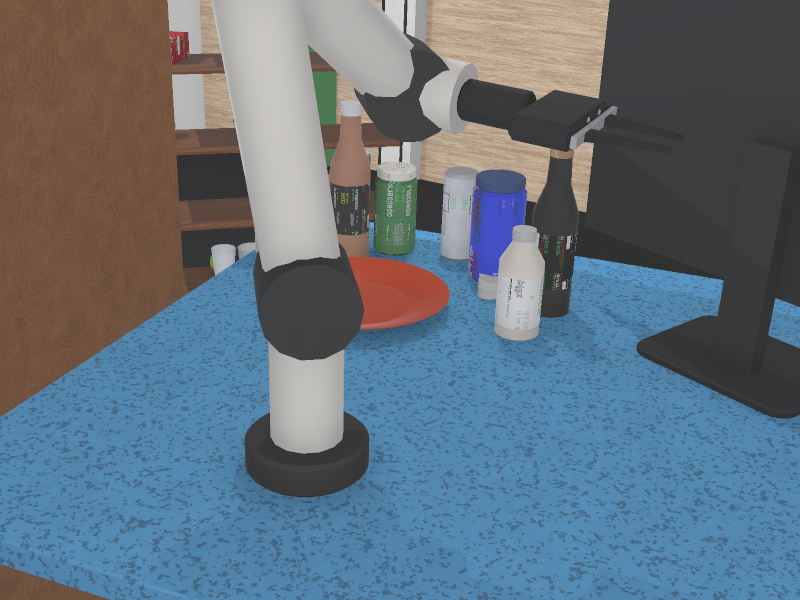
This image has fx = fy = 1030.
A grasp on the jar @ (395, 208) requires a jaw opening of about 0.06 m.
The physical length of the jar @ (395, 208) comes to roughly 0.14 m.
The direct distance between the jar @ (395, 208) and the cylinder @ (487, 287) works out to 0.21 m.
